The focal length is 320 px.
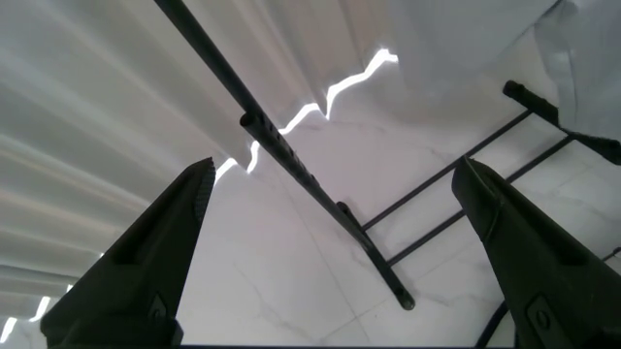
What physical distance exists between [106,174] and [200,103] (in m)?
0.424

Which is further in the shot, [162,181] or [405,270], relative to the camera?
[162,181]

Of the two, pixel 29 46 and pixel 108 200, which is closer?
pixel 29 46

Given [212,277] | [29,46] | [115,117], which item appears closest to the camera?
[29,46]

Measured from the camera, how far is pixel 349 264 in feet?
3.397

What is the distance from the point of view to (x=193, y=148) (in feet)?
4.050

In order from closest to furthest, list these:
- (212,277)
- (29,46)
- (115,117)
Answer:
1. (29,46)
2. (115,117)
3. (212,277)

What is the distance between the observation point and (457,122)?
112.1 centimetres

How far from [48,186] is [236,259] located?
68.2 cm

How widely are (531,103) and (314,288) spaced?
934 mm

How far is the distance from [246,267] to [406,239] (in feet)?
1.893

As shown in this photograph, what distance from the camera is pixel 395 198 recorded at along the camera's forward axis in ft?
3.538

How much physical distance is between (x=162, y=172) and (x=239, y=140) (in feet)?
1.085

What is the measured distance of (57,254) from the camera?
1.257m

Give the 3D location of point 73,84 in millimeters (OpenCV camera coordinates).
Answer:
(-672, -260, 894)

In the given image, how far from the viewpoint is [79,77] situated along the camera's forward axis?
2.903 ft

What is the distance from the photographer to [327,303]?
3.301ft

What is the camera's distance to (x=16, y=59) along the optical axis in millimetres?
794

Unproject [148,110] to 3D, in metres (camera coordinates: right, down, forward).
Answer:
(-0.529, -0.218, 1.043)

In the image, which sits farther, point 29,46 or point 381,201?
point 381,201

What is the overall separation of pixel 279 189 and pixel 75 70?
0.753 meters

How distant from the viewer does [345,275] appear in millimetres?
1024

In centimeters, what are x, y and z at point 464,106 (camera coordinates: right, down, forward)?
(56.7, -25.2, 114.1)
